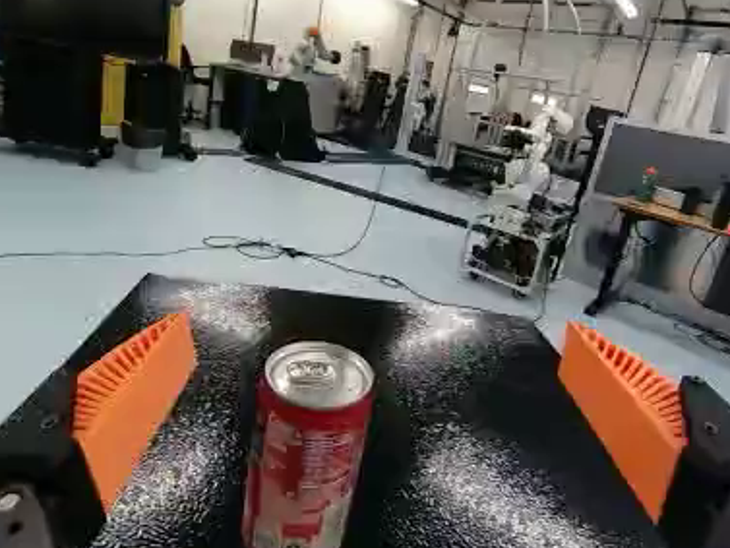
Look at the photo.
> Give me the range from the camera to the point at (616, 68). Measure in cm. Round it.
676 cm, roughly.
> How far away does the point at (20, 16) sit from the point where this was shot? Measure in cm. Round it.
Roughly 321 cm from the viewpoint.
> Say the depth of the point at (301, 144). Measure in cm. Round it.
568 cm from the camera.
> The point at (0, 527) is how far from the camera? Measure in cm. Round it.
That's 10 cm.
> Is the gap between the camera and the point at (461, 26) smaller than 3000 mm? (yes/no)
no
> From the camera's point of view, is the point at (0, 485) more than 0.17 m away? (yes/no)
no
